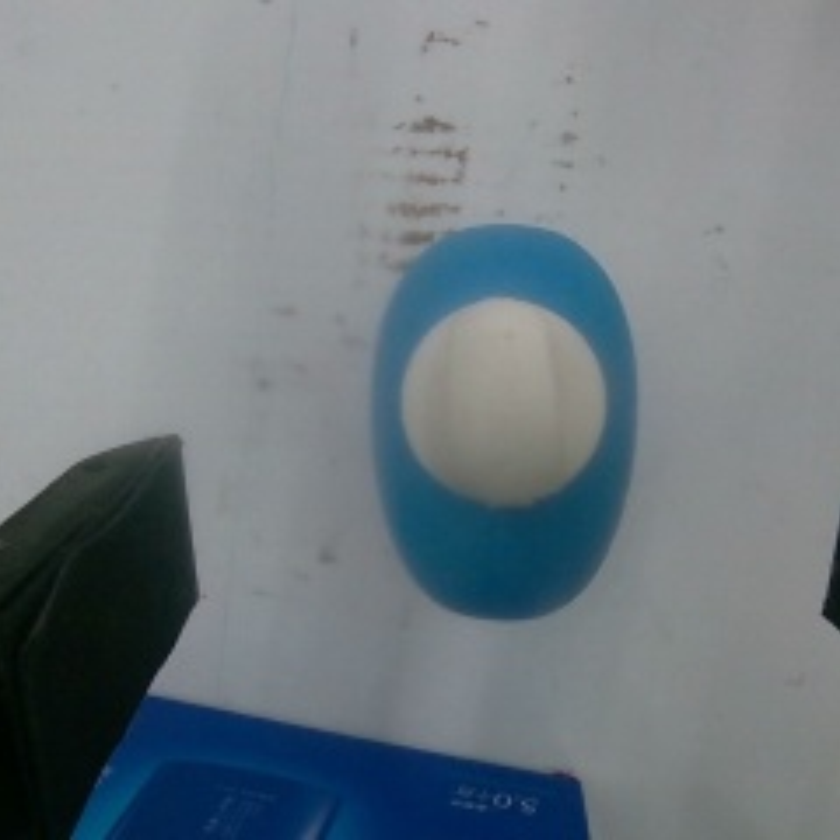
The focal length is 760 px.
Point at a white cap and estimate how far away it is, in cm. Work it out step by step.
Position in the image: (498, 400)
Edges: (432, 330), (575, 474)
Apparent span = sqrt((575 - 432)^2 + (474 - 330)^2) = 203 px
Physical span: about 3.2 cm
Distance from the camera = focal length * physical span / apparent span = 760 * 3.2 / 203 = 12.0 cm
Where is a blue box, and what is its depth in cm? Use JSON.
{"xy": [337, 792], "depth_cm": 27.8}
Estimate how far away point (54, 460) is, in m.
0.33
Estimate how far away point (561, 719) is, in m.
0.31
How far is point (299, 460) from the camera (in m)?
0.32
